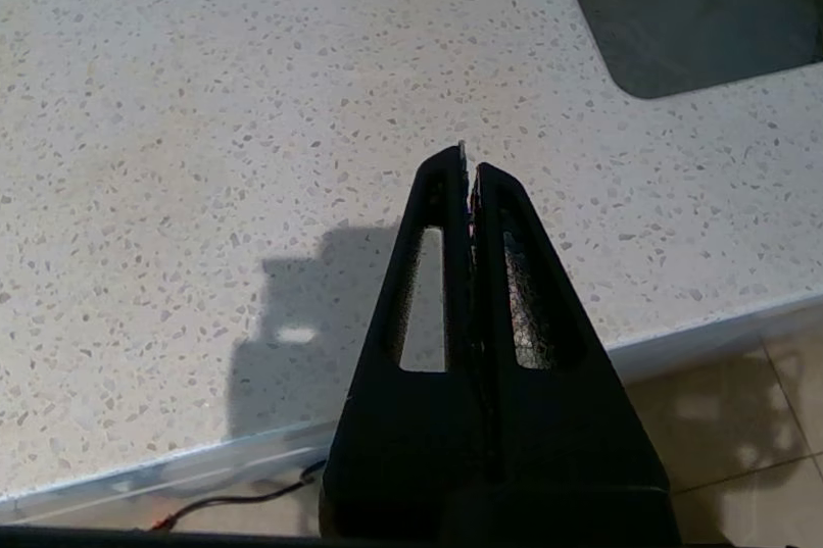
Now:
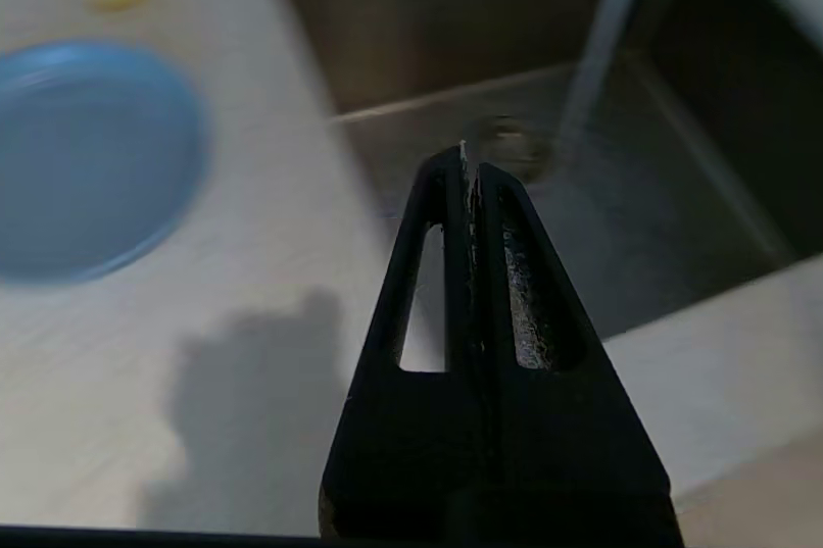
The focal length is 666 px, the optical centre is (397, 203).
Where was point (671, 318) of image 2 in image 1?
out of view
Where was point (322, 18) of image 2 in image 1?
out of view
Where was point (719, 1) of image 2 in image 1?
out of view
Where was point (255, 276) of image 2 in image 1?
out of view
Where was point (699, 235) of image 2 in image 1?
out of view
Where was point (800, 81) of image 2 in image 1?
out of view
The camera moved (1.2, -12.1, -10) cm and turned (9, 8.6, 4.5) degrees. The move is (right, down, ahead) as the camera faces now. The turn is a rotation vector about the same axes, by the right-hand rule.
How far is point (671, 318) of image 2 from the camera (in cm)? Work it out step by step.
Same point in image 1: out of view, so can't triangulate
Depth by eye ≈ 45.0 cm
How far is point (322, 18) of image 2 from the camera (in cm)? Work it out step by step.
Same point in image 1: out of view, so can't triangulate
Depth by eye ≈ 65.4 cm
